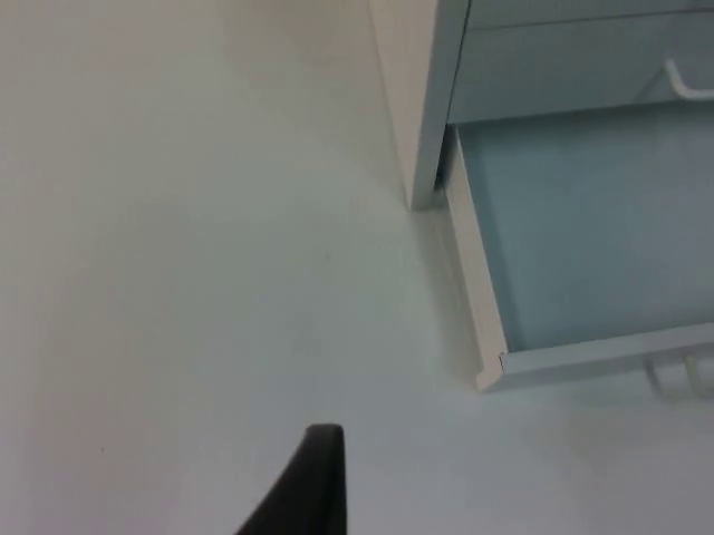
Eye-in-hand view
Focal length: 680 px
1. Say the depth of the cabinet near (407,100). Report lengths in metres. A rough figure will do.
The camera is 0.45 metres from the cabinet near (407,100).
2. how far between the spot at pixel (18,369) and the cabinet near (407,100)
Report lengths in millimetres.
309 millimetres or so.
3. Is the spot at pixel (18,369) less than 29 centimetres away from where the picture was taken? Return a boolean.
false
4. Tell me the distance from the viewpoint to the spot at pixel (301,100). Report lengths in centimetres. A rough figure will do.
Estimated at 55 centimetres.
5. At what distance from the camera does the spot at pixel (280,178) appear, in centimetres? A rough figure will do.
52 centimetres from the camera.
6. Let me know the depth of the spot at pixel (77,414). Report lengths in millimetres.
439 millimetres from the camera.
